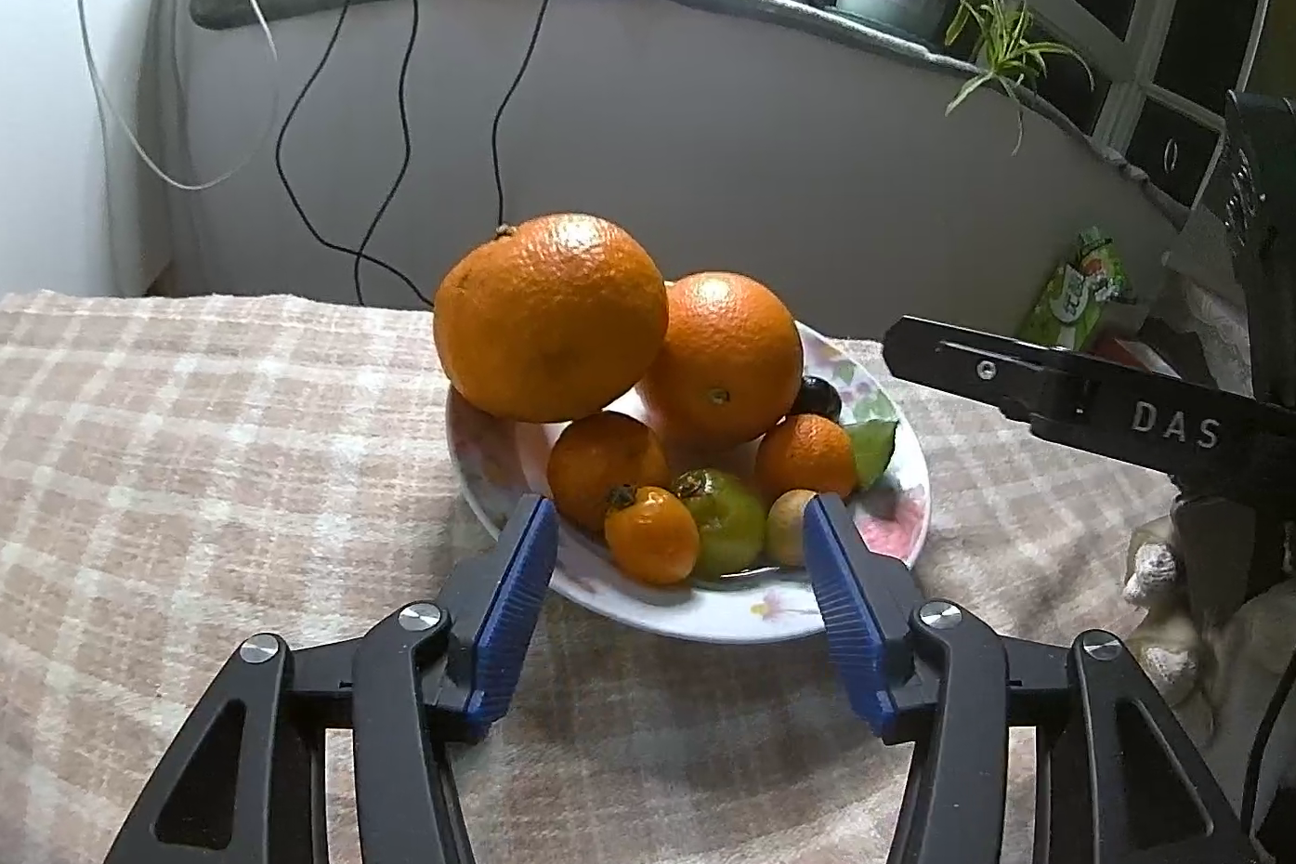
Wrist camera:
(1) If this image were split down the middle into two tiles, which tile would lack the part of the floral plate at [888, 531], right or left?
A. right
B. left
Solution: B
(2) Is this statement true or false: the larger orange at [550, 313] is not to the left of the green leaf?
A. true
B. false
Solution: B
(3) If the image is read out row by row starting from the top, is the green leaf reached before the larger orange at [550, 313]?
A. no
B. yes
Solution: A
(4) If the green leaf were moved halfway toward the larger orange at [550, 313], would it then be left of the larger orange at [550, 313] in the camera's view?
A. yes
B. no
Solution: B
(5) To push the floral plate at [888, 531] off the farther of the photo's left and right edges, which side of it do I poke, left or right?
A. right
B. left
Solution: A
